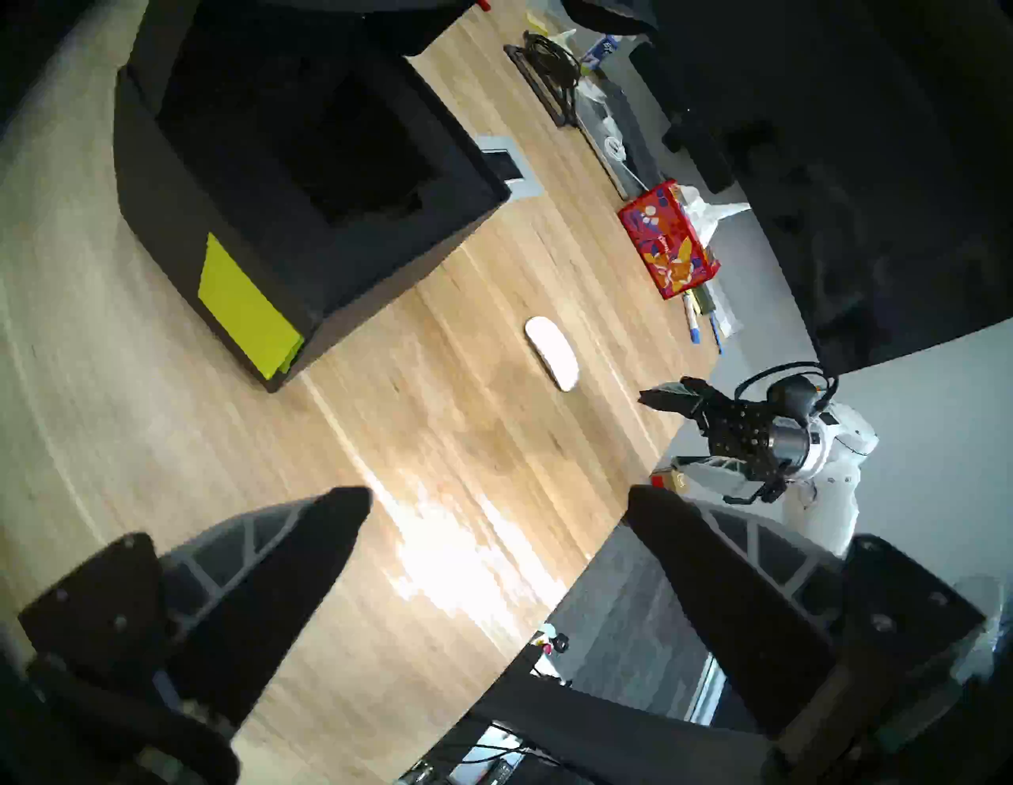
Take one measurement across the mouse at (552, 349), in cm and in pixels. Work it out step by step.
Physical size ≈ 11.7 cm
Opposite edges: (532, 317), (576, 386)
Size in the image = √((576 - 532)² + (386 - 317)²) = 82 px
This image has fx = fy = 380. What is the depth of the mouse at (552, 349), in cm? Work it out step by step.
Distance = focal length · physical size / size in the image = 380 · 11.7 / 82 = 54.2 cm
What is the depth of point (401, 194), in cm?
26.1
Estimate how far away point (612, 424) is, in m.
0.602
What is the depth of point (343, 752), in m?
0.257
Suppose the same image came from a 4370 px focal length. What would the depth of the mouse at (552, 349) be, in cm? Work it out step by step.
Distance = focal length · physical size / size in the image = 4370 · 11.7 / 82 = 623.5 cm
